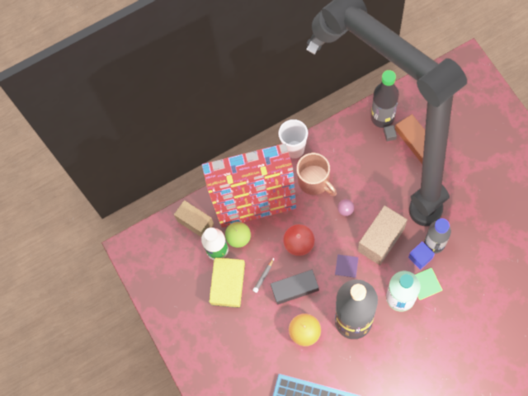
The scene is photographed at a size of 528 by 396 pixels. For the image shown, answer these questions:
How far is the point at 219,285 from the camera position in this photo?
2.169 meters

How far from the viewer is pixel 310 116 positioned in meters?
3.019

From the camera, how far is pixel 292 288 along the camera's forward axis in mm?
2154

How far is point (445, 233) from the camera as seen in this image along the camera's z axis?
2.078 meters

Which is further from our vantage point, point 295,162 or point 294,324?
point 295,162

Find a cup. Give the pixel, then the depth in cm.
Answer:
(294, 137), 228.6 cm

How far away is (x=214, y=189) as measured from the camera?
198.7cm

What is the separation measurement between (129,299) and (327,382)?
3.093 feet

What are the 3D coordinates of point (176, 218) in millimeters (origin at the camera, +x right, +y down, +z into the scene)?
(-213, 49, 2228)

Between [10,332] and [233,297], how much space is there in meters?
1.010

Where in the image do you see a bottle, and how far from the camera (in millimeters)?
(214, 243), 2122 millimeters

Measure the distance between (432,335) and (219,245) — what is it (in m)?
0.537

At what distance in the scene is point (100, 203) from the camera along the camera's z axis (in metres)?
2.834

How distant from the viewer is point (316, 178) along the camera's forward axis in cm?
226.9

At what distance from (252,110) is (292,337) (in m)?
0.935

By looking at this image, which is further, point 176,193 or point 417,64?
point 176,193

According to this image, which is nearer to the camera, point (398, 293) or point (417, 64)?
point (417, 64)

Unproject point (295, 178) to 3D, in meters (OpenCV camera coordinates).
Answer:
(0.079, -0.048, 2.277)

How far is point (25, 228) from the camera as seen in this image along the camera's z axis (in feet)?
9.694
